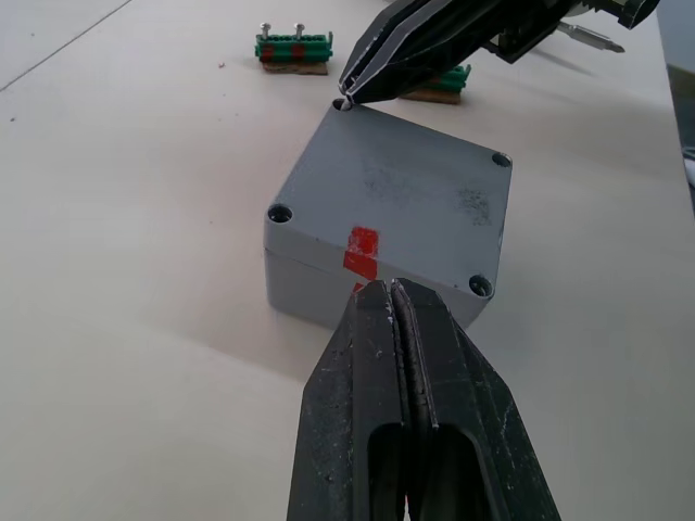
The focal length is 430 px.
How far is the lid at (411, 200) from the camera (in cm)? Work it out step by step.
Real size ≈ 6.9 cm
Opposite edges: (288, 179), (504, 216)
Size in pixels = √((504 - 288)² + (216 - 179)²) = 219 px
Distance = focal length × real size / size in pixels = 430 × 6.9 / 219 = 13.5 cm
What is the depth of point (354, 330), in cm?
7.2
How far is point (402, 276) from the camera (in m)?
0.12
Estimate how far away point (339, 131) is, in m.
0.15
